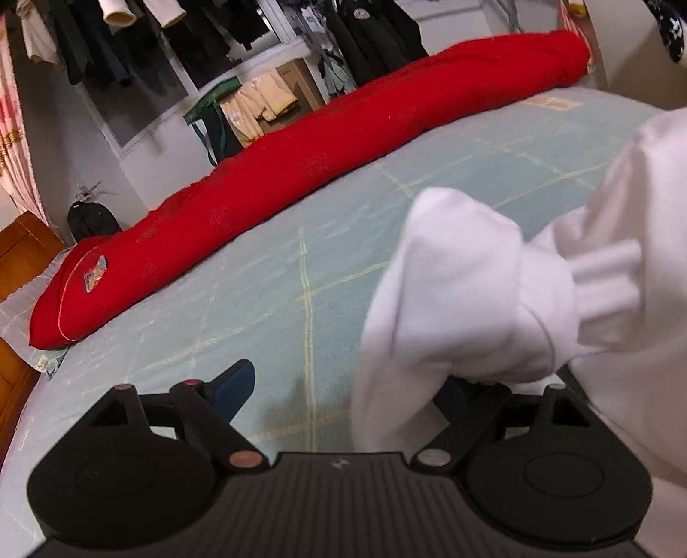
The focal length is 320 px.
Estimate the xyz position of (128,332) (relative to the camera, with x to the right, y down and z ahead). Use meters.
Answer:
(-0.383, 0.074, 0.487)

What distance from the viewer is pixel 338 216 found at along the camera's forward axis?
0.419m

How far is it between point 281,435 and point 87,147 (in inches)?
95.53

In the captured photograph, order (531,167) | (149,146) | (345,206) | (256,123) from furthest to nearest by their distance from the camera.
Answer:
(149,146) → (256,123) → (345,206) → (531,167)

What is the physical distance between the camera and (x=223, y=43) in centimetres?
162.2

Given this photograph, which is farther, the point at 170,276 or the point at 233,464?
the point at 170,276

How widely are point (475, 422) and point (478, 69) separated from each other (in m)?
0.700

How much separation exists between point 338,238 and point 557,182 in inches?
10.07

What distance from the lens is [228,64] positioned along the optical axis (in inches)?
67.61

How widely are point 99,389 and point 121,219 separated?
1.841 metres

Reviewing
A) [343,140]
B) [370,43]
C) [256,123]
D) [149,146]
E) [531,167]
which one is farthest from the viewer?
[149,146]

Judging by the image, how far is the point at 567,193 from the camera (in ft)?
0.773

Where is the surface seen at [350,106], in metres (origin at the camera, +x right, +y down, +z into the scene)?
(0.023, -0.368, 0.558)

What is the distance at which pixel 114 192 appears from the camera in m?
1.734

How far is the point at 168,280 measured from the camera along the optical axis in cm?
56.3

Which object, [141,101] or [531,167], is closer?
[531,167]

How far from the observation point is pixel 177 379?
0.985 feet

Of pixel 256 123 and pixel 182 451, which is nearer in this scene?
pixel 182 451

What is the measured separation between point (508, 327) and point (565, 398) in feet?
0.108

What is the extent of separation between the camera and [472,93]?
1.641ft

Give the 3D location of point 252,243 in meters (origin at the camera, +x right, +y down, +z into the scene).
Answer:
(-0.138, -0.077, 0.493)

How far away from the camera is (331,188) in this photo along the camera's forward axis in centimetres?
51.6

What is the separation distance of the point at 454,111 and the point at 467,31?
2.083 m
